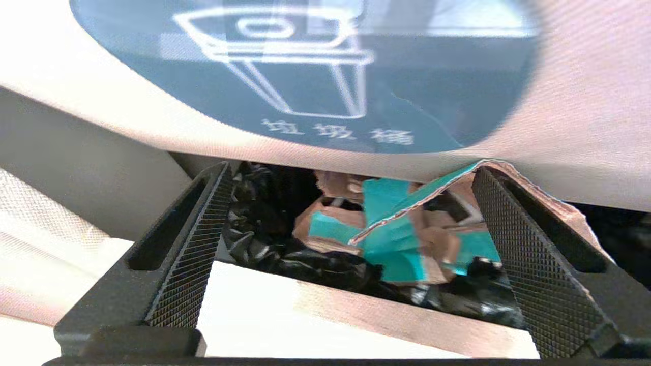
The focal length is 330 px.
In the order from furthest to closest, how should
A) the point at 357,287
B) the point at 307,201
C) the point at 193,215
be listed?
the point at 307,201, the point at 357,287, the point at 193,215

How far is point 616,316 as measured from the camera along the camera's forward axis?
64 millimetres

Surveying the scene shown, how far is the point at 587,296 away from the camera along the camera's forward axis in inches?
2.71

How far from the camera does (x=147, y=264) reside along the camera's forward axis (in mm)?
83

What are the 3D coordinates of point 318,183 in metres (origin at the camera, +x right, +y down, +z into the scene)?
(-0.007, -0.004, 0.306)

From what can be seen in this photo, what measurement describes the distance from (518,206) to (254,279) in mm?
132

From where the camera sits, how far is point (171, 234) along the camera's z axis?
0.296 feet

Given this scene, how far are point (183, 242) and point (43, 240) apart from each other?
5.92 inches

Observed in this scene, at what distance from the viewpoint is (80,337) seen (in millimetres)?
62

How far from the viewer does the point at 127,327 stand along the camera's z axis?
6.3cm

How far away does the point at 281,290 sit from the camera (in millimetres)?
173

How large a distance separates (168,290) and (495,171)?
10.9 cm

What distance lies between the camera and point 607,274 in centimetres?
7.4

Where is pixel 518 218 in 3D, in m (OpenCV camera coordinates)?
(0.055, 0.009, 0.095)

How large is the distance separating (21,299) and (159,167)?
0.138 meters

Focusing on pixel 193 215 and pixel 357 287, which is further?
pixel 357 287

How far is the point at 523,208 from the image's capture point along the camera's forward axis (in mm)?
95

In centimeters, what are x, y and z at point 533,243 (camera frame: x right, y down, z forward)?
(5.5, 1.5, 8.7)

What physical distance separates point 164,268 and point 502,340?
0.556 ft

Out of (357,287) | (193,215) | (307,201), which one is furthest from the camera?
(307,201)

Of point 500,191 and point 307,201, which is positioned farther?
point 307,201

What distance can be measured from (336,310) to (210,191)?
0.102 m
